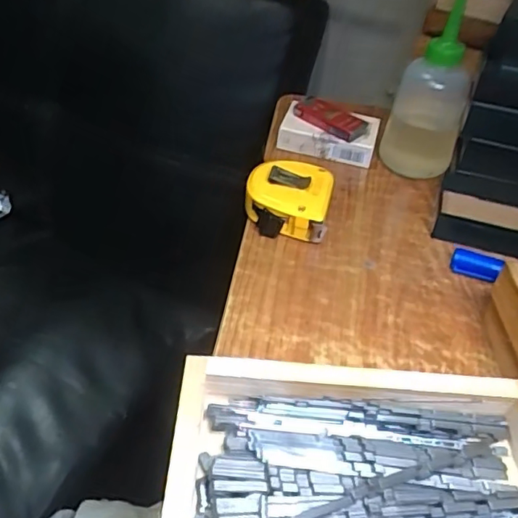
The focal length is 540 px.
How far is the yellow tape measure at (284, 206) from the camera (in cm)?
42.7
